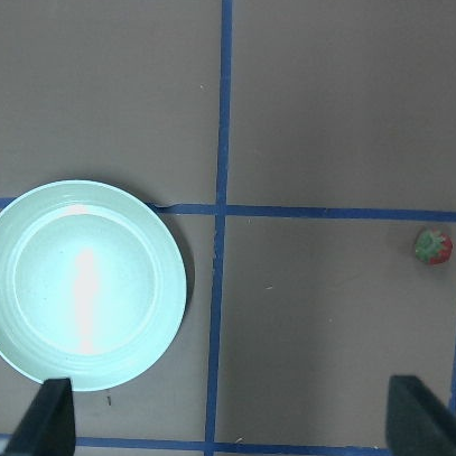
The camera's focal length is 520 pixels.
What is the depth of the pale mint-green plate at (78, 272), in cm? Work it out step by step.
True size ≈ 19.7 cm
Opposite edges: (79, 180), (79, 390)
Size in the image = 390 − 180 = 210 px
Distance from the camera = focal length × true size / size in the image = 520 × 19.7 / 210 = 48.8 cm
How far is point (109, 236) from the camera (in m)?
0.494
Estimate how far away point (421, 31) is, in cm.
47.3
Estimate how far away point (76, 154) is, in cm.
49.1
